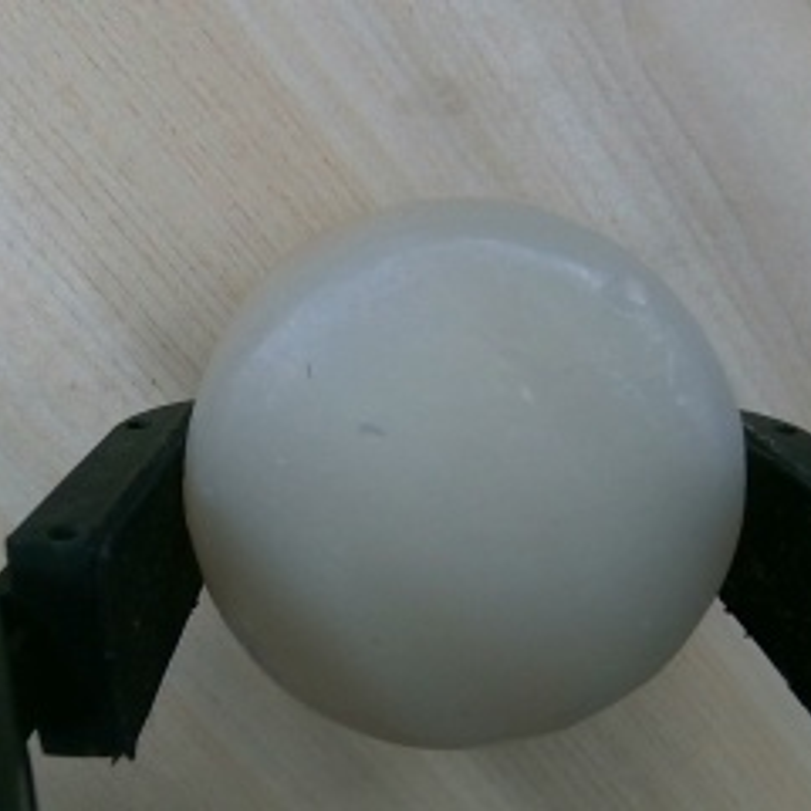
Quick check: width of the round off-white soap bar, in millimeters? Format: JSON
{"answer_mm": 61}

